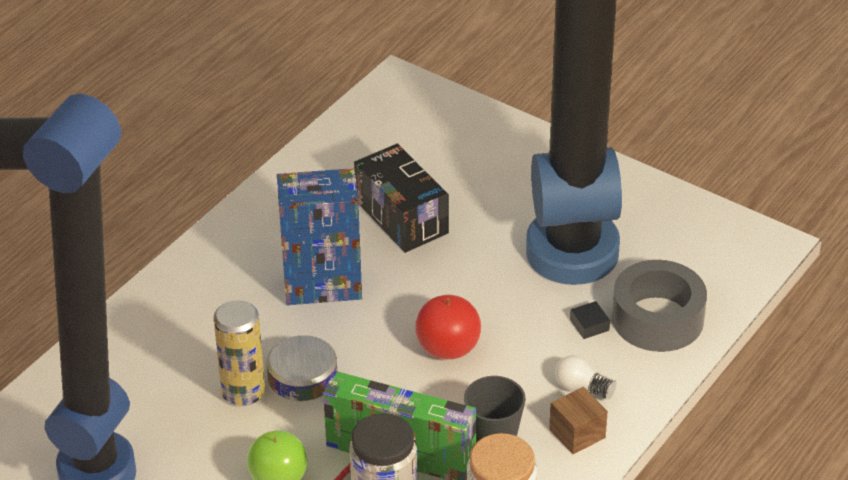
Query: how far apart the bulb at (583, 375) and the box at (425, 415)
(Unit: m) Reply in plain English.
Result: 0.23m
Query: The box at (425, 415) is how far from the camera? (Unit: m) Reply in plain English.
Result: About 2.38m.
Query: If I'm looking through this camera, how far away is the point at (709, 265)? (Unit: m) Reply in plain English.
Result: About 2.69m from the camera.
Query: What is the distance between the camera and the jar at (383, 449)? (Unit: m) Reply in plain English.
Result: Looks like 2.32m.
